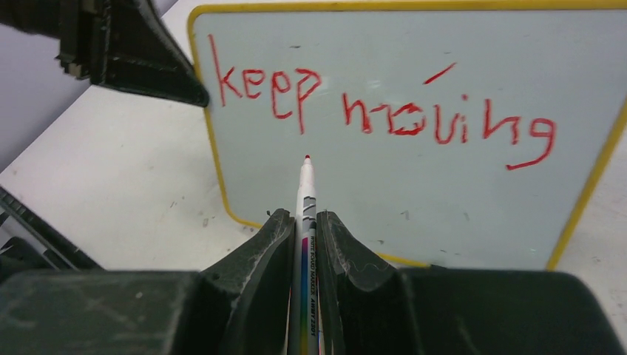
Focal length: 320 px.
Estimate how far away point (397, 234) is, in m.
0.279
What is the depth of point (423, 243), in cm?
27.3
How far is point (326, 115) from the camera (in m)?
0.247
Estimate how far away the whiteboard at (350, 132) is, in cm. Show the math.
Physical size ~ 30.0 cm
Opposite edges: (208, 129), (614, 140)
Size in pixels = sqrt((614 - 208)**2 + (140 - 129)**2) = 406 px
Distance from the camera = focal length * physical size / size in pixels = 320 * 30.0 / 406 = 23.6 cm
